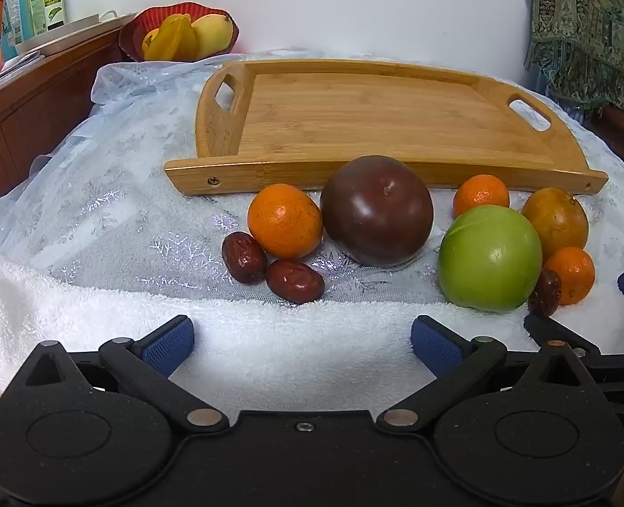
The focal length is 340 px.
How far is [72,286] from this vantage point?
16.0cm

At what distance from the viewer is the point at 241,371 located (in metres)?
0.14

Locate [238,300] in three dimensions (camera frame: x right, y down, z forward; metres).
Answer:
(-0.037, 0.024, 0.164)

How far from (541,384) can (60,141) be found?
526mm

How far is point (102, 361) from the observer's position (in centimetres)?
8.0

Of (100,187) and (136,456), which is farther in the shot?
(100,187)

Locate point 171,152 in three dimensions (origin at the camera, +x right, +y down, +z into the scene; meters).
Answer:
(-0.120, -0.086, 0.258)

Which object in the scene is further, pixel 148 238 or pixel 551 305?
pixel 148 238

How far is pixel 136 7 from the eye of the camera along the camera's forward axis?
51.3 centimetres

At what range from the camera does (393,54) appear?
65.4cm

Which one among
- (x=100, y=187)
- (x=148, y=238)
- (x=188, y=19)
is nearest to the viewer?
(x=148, y=238)

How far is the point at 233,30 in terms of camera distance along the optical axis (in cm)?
46.9

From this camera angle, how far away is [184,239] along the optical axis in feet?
0.63

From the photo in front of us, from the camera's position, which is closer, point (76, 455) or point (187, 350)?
point (76, 455)

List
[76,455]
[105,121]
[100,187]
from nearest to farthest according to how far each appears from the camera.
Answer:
[76,455]
[100,187]
[105,121]

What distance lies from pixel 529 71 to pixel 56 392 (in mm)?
987

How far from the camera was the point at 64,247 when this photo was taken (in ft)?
0.62

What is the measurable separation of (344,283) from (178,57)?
1.551 ft

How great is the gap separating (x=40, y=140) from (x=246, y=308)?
384 millimetres

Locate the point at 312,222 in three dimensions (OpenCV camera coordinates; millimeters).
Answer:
(0, -16, 169)

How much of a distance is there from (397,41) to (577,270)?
687 mm

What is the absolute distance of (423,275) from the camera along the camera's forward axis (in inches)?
7.16

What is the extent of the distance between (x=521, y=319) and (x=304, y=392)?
0.406 feet
